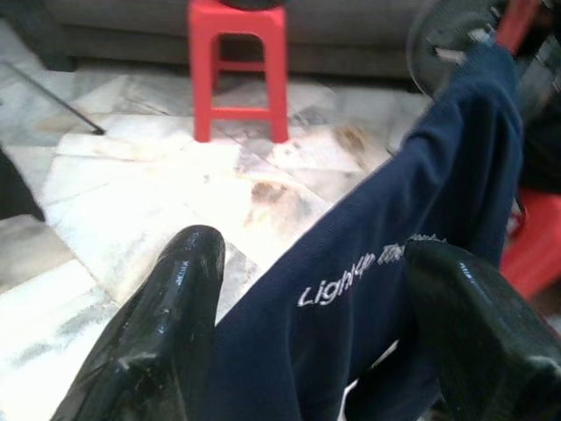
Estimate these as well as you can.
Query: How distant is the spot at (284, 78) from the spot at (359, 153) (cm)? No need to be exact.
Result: 36 cm
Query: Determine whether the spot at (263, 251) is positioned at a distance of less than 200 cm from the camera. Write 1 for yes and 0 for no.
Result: 1
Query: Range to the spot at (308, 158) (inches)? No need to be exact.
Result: 46 in
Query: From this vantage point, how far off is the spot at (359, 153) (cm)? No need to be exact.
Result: 122 cm
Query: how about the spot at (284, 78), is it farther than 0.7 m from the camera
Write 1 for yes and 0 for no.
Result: 1
